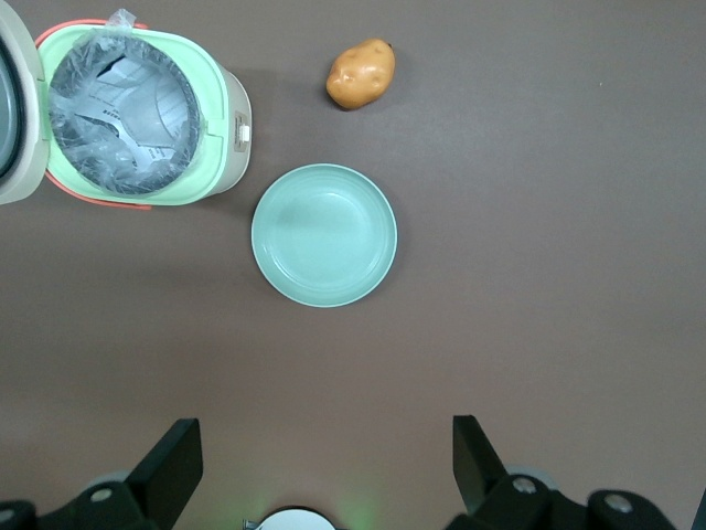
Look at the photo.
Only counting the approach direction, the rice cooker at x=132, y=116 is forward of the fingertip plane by 25.1 centimeters.
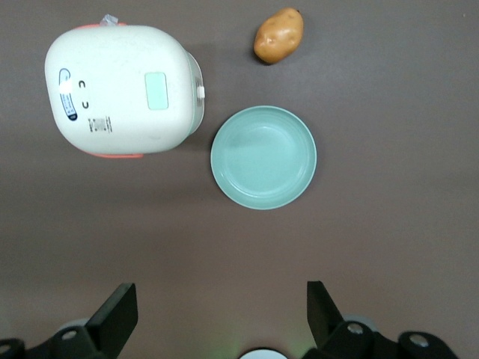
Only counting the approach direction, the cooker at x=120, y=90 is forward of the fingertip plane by 22.0 centimeters.
